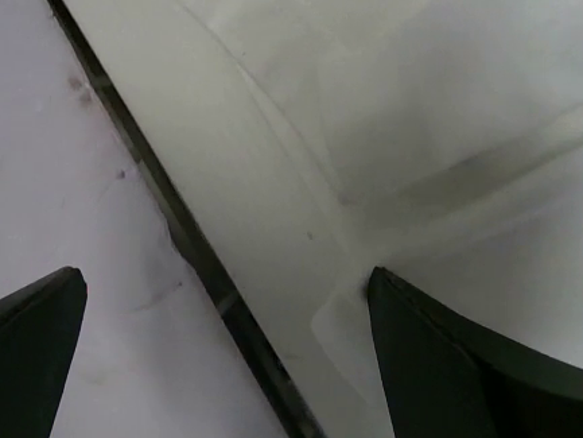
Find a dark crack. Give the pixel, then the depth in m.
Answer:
[174,228], 0.188 m

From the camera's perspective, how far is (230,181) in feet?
0.567

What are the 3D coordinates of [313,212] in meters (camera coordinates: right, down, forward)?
(0.006, -0.002, 0.163)

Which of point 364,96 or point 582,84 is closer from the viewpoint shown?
point 582,84

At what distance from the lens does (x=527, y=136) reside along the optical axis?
5.22 inches

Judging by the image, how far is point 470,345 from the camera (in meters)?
0.092

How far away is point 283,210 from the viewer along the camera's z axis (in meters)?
0.168

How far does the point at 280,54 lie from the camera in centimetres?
15.2

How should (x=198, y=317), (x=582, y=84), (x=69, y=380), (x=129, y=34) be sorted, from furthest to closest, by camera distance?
(x=69, y=380) → (x=198, y=317) → (x=129, y=34) → (x=582, y=84)

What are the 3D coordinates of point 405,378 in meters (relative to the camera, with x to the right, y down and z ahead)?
(0.025, 0.035, 0.117)

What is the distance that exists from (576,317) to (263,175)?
9.5 centimetres

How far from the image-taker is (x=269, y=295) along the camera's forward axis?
0.181m

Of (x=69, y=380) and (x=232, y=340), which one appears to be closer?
(x=232, y=340)

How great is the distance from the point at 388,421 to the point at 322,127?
99mm

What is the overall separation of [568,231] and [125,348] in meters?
0.166

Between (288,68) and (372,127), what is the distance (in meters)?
0.030

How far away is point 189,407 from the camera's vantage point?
0.688 ft

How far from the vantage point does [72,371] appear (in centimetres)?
23.4
